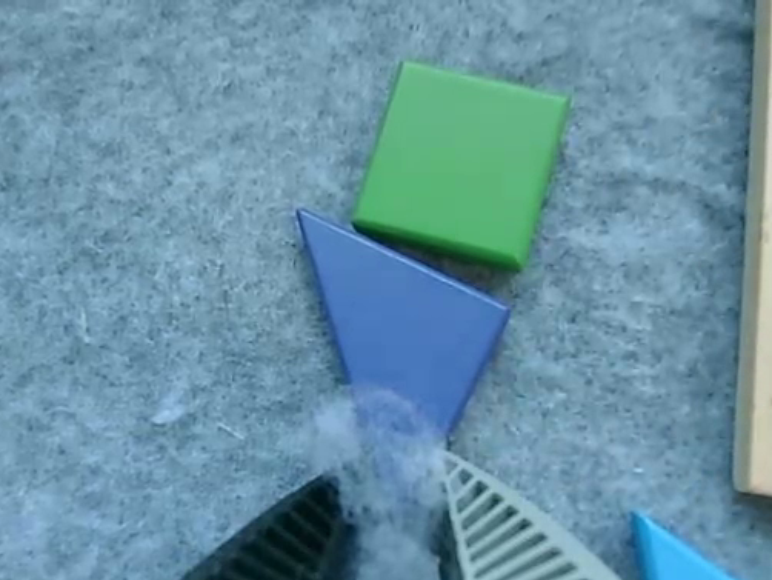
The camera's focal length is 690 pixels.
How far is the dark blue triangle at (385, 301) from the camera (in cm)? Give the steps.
Physical span ≈ 2.5 cm
Opposite edges: (347, 378), (407, 258)
Span in the image = √((407 - 347)² + (378 - 258)²) = 134 px
Depth = focal length · physical span / span in the image = 690 · 2.5 / 134 = 12.9 cm
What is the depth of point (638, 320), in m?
0.135
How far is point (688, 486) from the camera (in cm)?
13.0
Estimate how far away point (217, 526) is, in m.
0.137
